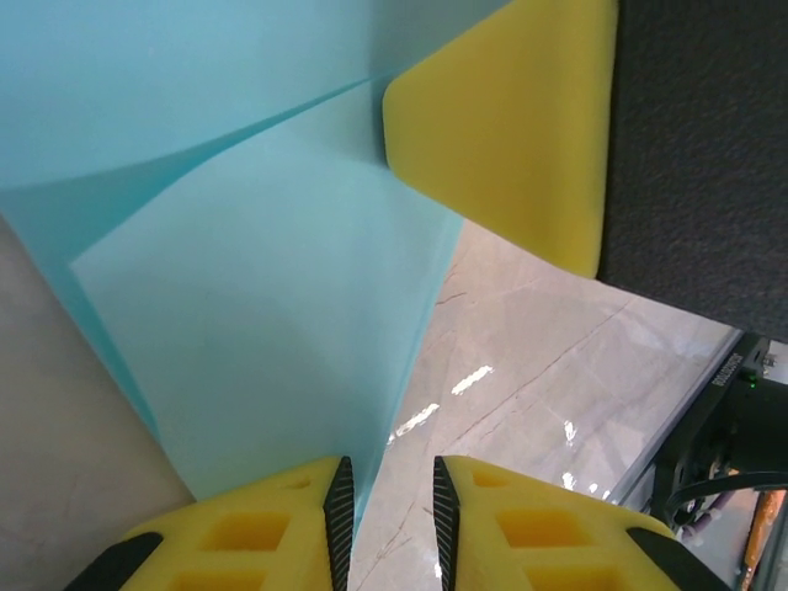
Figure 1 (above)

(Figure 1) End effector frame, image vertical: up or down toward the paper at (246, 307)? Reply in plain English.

Needs to go up.

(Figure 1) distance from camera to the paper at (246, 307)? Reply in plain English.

About 71 millimetres.

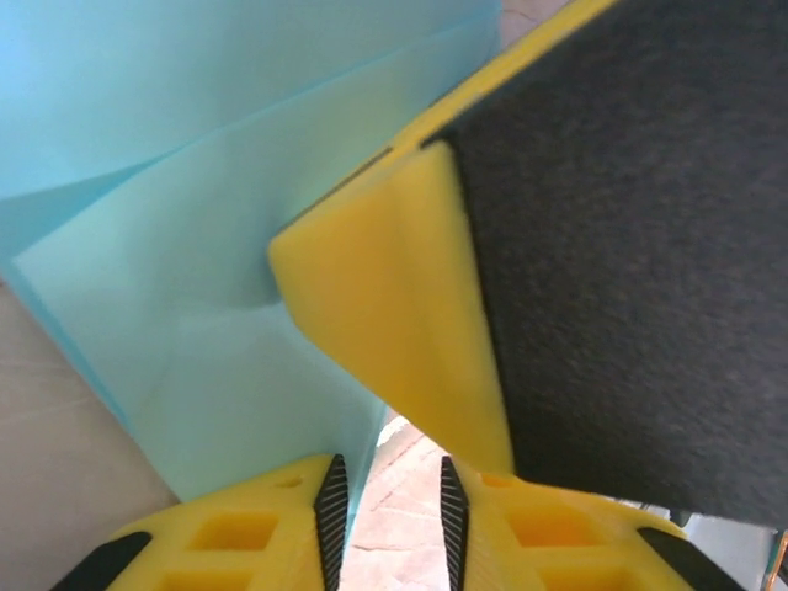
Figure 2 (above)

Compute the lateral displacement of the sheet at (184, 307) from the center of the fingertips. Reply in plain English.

Probably 29 millimetres to the left.

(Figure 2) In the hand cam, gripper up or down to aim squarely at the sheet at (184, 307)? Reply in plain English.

Up in the wrist-cam view.

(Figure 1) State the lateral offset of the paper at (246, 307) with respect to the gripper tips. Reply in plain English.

Roughly 21 millimetres to the left.

